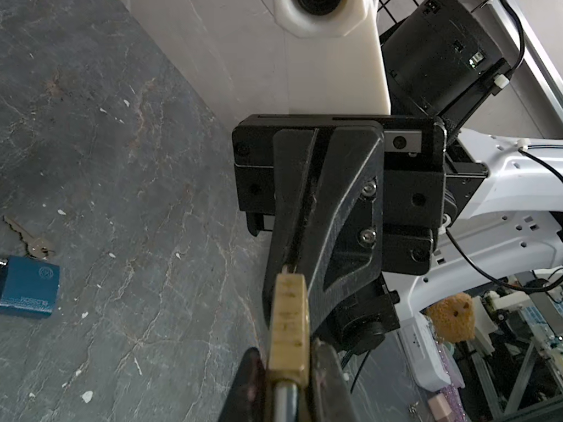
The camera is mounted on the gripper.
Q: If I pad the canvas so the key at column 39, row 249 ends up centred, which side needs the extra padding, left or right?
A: left
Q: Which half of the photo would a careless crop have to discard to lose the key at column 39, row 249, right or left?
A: left
